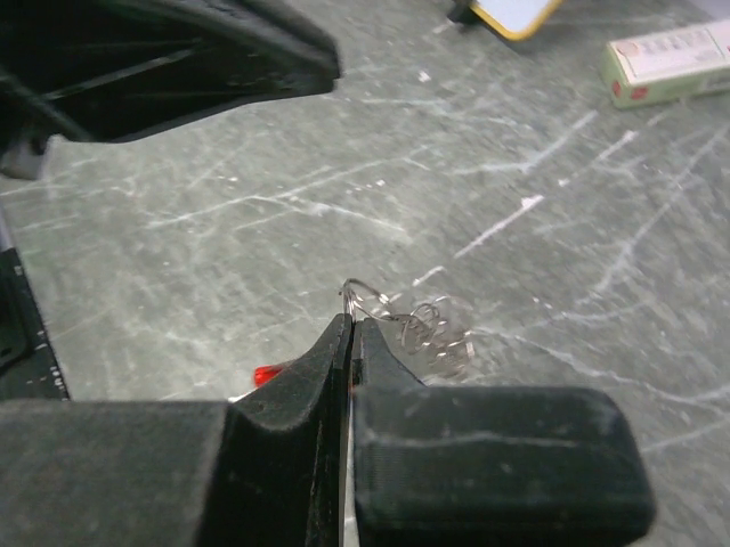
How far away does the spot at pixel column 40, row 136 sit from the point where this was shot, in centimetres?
13 centimetres.
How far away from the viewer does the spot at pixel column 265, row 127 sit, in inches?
18 inches, roughly.
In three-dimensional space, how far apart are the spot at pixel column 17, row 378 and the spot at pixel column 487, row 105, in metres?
approx 0.49 metres
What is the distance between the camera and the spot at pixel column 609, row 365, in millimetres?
340 millimetres or so.
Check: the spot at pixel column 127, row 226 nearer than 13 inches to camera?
no
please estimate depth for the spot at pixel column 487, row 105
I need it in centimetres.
About 44 centimetres from the camera.
